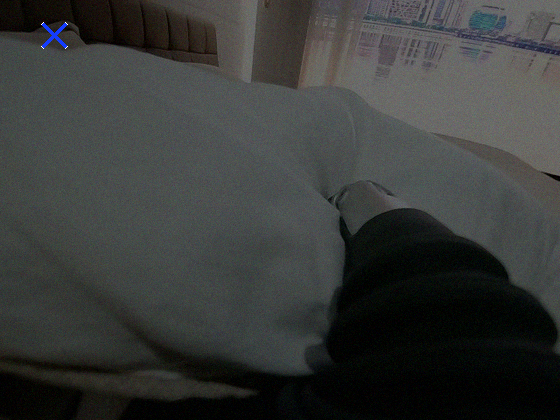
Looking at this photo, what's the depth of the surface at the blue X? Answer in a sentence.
Looking through the camera, the surface at the blue X is about 0.845 metres away.
